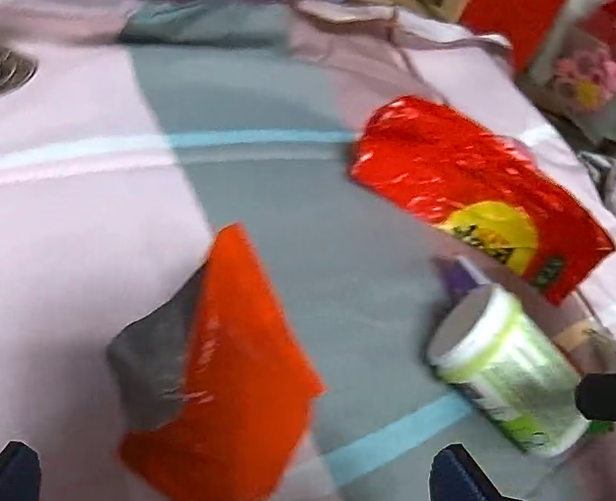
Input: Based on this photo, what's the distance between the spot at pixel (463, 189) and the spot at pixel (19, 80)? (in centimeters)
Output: 31.9 centimeters
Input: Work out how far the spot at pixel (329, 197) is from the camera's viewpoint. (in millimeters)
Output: 313 millimeters
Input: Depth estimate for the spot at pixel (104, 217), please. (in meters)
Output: 0.232 meters
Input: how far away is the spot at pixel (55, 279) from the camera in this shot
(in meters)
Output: 0.198 meters
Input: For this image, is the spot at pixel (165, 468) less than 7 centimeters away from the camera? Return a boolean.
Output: False
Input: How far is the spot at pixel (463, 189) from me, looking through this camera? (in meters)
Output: 0.334 meters
